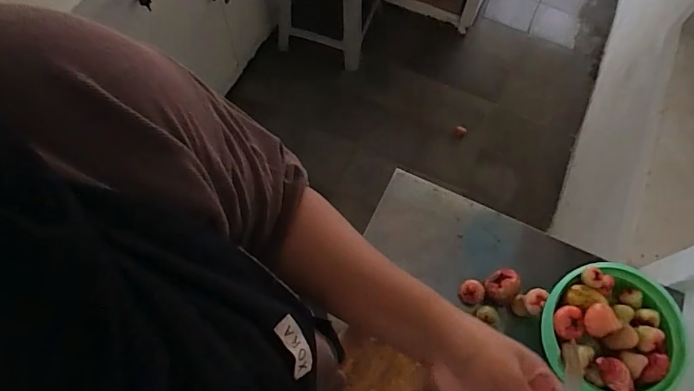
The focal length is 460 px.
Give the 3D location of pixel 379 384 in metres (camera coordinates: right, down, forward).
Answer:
(0.047, 0.270, 0.662)

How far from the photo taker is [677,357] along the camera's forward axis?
0.618 meters

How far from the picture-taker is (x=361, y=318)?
1.375 feet

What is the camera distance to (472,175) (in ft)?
5.546

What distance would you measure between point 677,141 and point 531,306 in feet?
2.516

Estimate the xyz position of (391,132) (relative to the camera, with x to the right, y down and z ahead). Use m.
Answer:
(0.168, -0.237, 1.740)

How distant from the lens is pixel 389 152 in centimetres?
172.5

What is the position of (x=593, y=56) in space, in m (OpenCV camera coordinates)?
(1.003, -0.564, 1.875)

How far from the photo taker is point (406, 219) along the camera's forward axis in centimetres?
77.9

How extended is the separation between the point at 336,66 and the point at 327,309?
4.895ft

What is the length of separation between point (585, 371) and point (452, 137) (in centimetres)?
122.5

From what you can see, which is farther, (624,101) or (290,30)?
(290,30)

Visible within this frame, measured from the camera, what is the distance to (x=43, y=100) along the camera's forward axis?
20.0cm

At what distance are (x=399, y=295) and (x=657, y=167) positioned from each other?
1070mm

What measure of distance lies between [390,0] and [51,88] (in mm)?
1942

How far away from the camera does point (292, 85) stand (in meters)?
1.763

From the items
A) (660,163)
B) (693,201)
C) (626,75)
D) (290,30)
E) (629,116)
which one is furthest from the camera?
(290,30)

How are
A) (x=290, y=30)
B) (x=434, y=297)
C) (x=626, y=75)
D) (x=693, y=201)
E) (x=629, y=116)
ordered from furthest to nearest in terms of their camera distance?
(x=290, y=30), (x=626, y=75), (x=629, y=116), (x=693, y=201), (x=434, y=297)

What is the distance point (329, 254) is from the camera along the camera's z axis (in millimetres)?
420

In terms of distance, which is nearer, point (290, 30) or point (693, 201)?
point (693, 201)

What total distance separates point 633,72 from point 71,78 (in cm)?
174.5

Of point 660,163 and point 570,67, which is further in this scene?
point 570,67

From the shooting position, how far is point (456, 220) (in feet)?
2.567
